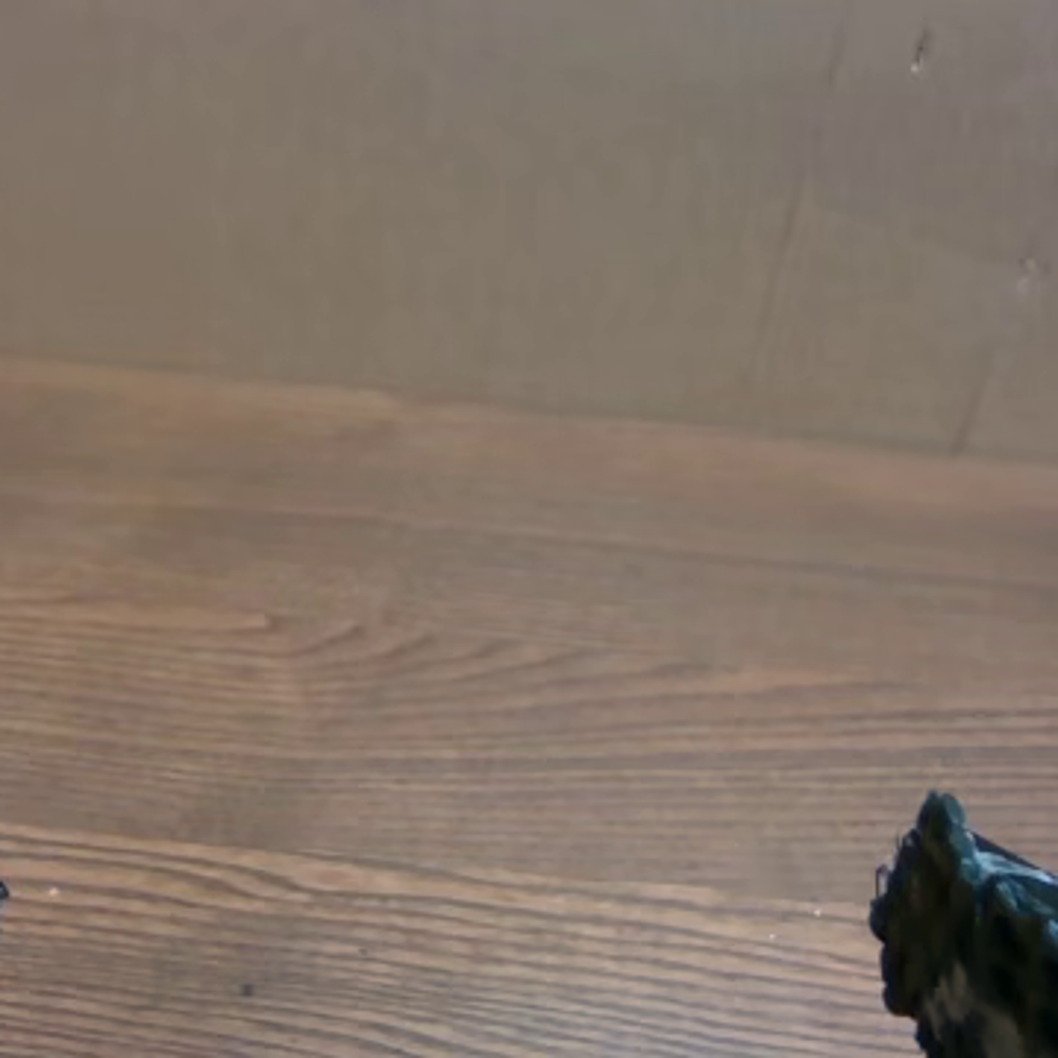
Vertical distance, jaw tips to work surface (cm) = 16.6
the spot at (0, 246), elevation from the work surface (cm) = 7.2
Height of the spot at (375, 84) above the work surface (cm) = 18.3
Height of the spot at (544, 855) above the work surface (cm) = 0.0
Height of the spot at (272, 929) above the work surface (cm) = 0.0
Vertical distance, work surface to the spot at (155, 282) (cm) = 5.8
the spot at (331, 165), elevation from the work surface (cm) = 13.8
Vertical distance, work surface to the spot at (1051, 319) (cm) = 9.0
